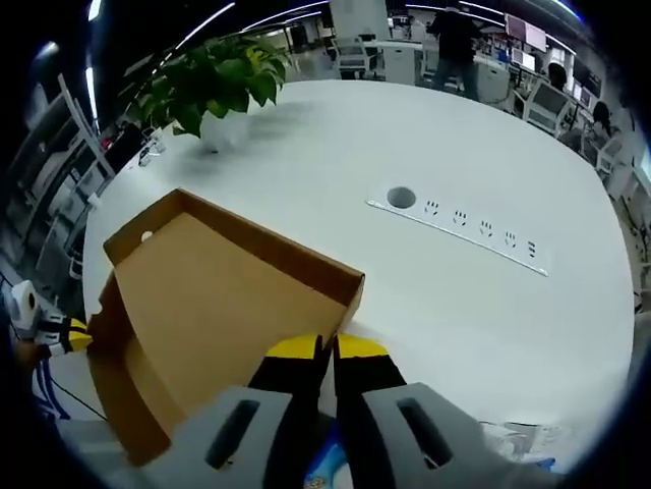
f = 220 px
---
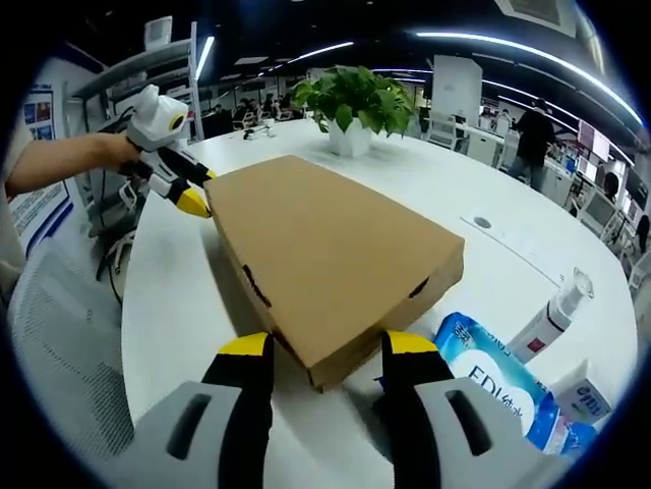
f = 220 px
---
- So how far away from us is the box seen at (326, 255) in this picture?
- 13.8 centimeters.
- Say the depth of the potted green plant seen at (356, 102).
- 48.9 centimeters.
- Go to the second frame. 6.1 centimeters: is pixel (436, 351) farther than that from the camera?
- Yep.
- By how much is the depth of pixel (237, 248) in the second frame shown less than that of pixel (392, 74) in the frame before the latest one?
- 188.2 centimeters.
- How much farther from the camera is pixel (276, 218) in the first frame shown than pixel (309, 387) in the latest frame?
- 15.4 centimeters.
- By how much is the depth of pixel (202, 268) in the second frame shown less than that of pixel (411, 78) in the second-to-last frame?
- 165.4 centimeters.
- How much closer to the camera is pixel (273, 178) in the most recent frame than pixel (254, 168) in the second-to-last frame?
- 13.5 centimeters.
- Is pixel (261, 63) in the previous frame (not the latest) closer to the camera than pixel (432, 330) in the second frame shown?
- Nope.
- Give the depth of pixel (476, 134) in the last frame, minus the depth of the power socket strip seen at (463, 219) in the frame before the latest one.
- 183.0 centimeters.
